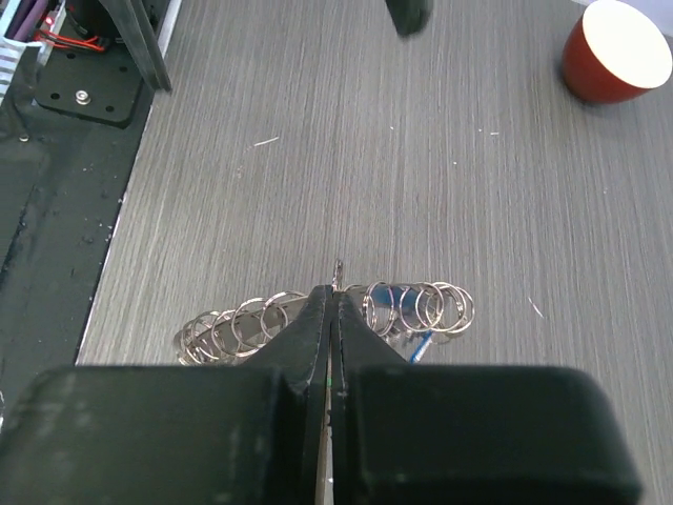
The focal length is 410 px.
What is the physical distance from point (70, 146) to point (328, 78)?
0.232 meters

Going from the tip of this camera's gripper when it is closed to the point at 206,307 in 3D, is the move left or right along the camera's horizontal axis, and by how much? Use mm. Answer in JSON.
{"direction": "left", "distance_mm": 96}

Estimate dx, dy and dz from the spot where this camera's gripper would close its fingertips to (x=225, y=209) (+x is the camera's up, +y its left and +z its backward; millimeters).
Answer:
(52, 89, -187)

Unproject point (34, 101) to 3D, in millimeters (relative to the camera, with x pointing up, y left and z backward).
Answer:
(118, 237, -318)

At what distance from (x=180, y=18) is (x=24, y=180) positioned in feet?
0.656

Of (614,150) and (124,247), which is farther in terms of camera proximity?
(614,150)

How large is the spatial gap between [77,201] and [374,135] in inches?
10.18

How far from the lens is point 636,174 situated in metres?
0.476

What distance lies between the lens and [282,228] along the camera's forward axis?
1.127 ft

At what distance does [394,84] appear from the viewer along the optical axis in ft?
1.375

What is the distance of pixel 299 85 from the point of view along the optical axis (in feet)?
1.276

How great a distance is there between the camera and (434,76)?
0.437m

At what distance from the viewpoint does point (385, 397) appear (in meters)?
0.033

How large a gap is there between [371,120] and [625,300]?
316mm

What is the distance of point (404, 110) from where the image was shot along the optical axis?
41.3 centimetres

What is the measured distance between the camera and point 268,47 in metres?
0.393

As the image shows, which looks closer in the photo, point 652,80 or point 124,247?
point 124,247

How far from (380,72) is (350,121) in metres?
0.072

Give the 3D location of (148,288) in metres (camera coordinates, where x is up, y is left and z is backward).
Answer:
(-0.027, 0.140, -0.303)

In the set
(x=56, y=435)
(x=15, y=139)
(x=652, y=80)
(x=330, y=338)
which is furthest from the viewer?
(x=652, y=80)

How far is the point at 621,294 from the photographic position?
0.419m

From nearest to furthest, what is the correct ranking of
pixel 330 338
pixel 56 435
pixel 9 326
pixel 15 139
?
pixel 56 435, pixel 330 338, pixel 9 326, pixel 15 139

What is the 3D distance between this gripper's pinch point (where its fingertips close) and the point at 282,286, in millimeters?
185

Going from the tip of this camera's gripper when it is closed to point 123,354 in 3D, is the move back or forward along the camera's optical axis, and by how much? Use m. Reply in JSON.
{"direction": "forward", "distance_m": 0.138}

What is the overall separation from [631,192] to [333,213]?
14.03 inches

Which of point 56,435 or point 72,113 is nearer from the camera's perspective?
point 56,435

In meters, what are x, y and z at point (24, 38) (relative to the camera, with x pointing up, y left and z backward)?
(0.176, 0.258, -0.336)
